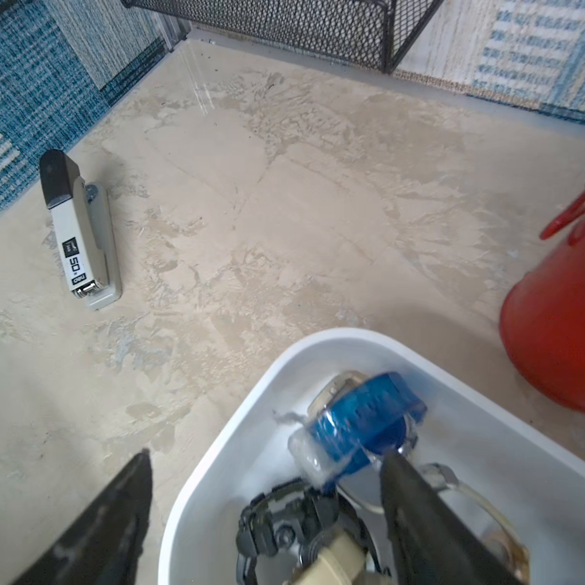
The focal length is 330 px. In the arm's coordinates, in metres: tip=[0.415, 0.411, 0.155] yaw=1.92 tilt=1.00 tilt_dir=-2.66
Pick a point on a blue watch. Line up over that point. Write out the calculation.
Blue watch: pixel (366, 420)
Spot straight below the gripper: (302, 485)
Gap right in the picture ≈ 0.033 m
Gap up in the picture ≈ 0.023 m
Picture right, in the arm's axes = (cos(yaw), sin(yaw)) = (cos(1.92), sin(1.92)) = (-0.342, 0.940)
Picture up, in the arm's axes = (-sin(yaw), cos(yaw)) = (-0.940, -0.342)
Move = gap right × picture right + gap up × picture up = 0.033 × (-0.342, 0.940) + 0.023 × (-0.940, -0.342) = (-0.033, 0.023) m
Target = tip + move = (0.415, 0.411) + (-0.033, 0.023) = (0.382, 0.434) m
Distance to move = √((-0.033)² + 0.023²) = 0.040 m
Already lined up (within 0.02 m)? 0.040 ≥ 0.02, so no
